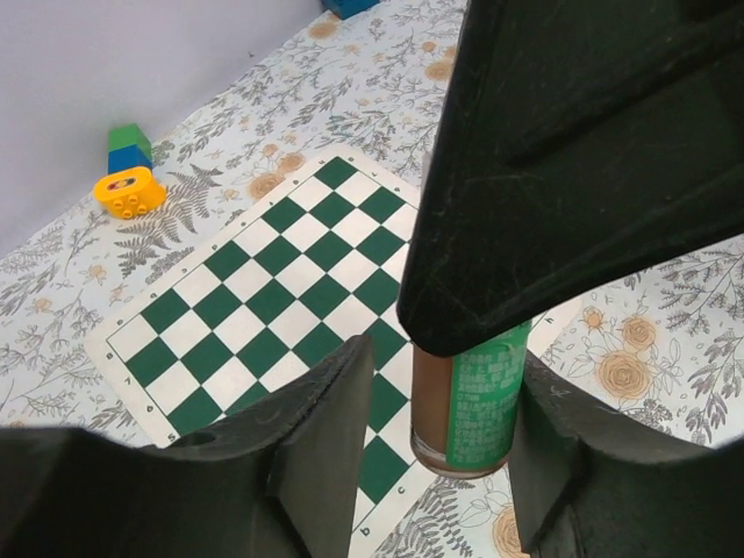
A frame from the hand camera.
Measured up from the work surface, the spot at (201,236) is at 0cm.
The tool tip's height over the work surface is 26cm.
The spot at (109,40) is 11cm above the work surface.
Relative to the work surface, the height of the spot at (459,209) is 34cm.
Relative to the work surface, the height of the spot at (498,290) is 32cm.
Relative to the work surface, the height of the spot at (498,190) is 34cm.
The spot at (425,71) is 0cm above the work surface.
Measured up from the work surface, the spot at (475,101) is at 35cm.
